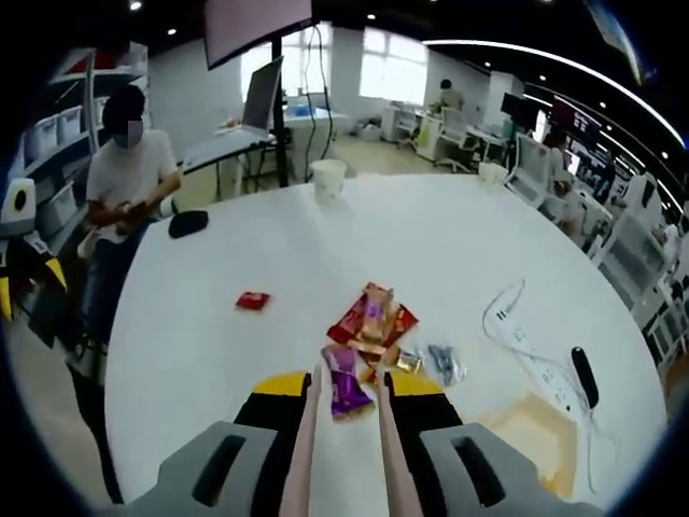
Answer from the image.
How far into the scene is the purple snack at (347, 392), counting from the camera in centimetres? The scene depth at the purple snack at (347, 392) is 19.1 centimeters.
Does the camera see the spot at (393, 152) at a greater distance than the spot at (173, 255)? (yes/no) yes
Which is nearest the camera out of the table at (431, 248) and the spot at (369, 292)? Weighing the table at (431, 248) against the spot at (369, 292) for camera distance, the nearer is the spot at (369, 292).
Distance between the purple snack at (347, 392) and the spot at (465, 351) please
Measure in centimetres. As the crow flies, the purple snack at (347, 392) to the spot at (465, 351) is 15.5 centimeters.
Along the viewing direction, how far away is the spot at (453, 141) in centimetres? The spot at (453, 141) sits 268.8 centimeters from the camera.
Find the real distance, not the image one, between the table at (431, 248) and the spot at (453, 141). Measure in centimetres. Going straight from the table at (431, 248) to the spot at (453, 141) covers 322.2 centimeters.
